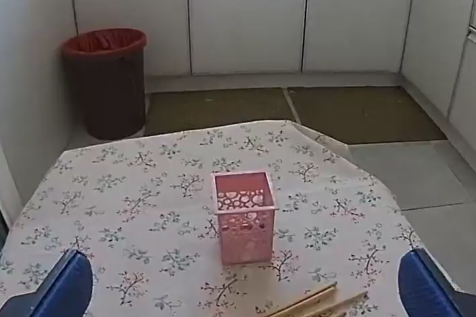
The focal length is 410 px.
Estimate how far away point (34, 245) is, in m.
0.541
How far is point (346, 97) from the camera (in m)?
1.523
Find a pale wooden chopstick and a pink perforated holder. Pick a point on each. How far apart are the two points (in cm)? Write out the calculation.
Pale wooden chopstick: pixel (319, 293), depth ~ 48.6 cm
Pink perforated holder: pixel (241, 237), depth ~ 50.8 cm
Difference in the image plane ~ 12.0 cm
Depth difference = 50.8 - 48.6 = 2.2 cm
Distance = sqrt(difference in the image plane**2 + depth difference**2) = sqrt(12.0**2 + 2.2**2) = 12.2 cm
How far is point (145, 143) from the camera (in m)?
0.758
